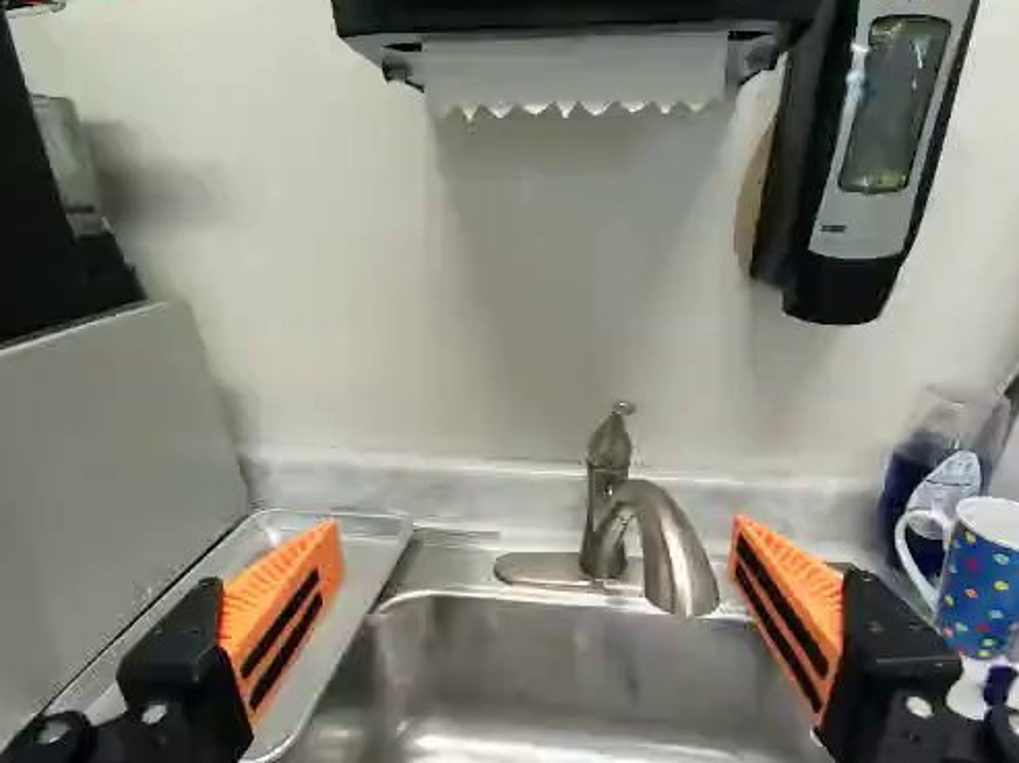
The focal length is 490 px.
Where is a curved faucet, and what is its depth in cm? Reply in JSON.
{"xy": [670, 557], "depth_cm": 34.4}
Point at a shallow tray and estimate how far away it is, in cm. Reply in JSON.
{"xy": [358, 602], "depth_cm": 56.2}
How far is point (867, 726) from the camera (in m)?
0.110
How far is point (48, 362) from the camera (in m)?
0.412
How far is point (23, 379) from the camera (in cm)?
39.2
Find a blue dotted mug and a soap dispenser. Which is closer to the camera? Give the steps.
Blue dotted mug: at (1001, 577), depth ≈ 43.7 cm
Soap dispenser: at (877, 123), depth ≈ 38.8 cm
Depths: 38.8 < 43.7
Answer: soap dispenser
